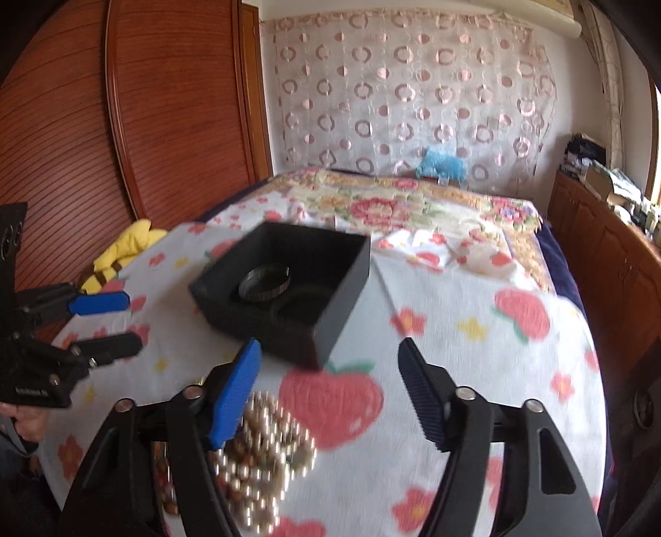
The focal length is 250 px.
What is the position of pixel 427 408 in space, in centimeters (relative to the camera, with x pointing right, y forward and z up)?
(3.4, 7.6, -4.5)

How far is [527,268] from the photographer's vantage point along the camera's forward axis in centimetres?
69.4

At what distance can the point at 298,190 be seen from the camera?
1188 millimetres

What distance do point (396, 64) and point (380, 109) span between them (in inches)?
16.31

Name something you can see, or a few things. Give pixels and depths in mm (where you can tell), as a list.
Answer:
- silver bangle [264,283]
- yellow plush toy [120,252]: 503 mm
- dark bangle [303,306]
- black open box [285,289]: 260 mm

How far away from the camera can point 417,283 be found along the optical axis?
27.0 cm

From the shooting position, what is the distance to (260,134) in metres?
1.96

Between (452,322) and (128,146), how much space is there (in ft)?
3.39

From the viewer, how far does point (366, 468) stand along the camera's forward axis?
13.3 cm

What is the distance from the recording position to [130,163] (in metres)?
0.63

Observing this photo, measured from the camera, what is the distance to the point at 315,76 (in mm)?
1586

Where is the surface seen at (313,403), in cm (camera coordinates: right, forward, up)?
(-1.2, 17.6, -9.4)

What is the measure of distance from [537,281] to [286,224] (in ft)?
2.70

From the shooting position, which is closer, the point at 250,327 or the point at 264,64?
the point at 250,327

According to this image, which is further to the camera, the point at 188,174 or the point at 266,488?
the point at 188,174

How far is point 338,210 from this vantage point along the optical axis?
1.06m

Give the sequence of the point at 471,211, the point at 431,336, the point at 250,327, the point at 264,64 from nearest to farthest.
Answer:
1. the point at 250,327
2. the point at 431,336
3. the point at 471,211
4. the point at 264,64

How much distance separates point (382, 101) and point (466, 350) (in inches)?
78.25
